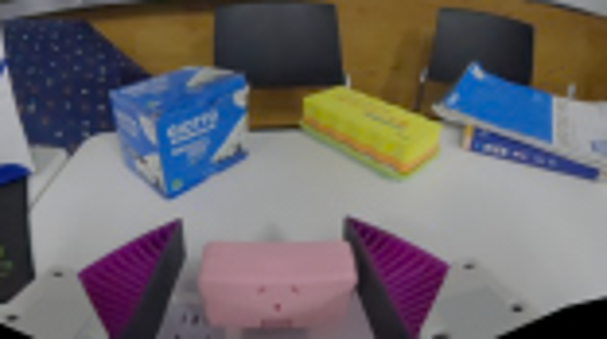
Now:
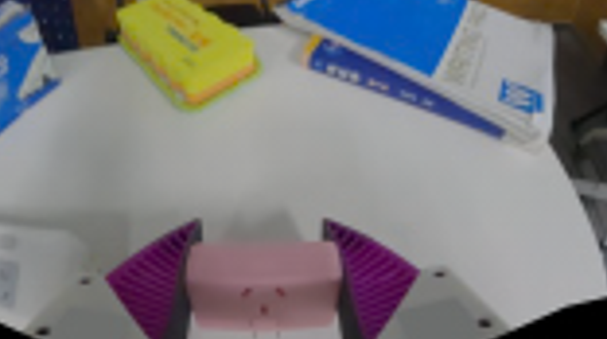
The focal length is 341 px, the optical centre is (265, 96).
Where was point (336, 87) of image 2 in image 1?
[492, 162]
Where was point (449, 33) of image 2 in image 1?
[549, 118]
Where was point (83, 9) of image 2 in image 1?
hidden
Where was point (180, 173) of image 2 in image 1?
[413, 222]
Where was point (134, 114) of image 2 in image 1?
[346, 183]
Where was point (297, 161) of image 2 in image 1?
[491, 207]
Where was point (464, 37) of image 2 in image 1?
[559, 120]
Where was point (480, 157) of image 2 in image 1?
[588, 193]
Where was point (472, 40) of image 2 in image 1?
[564, 122]
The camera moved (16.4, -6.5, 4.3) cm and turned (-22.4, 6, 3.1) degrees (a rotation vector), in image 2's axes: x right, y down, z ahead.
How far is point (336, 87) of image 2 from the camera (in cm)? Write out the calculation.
In image 1: (492, 162)
Lens distortion: too large to triangulate
Depth ≈ 31.5 cm
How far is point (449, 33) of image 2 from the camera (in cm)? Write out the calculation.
In image 1: (549, 118)
Lens distortion: too large to triangulate
Depth ≈ 34.0 cm
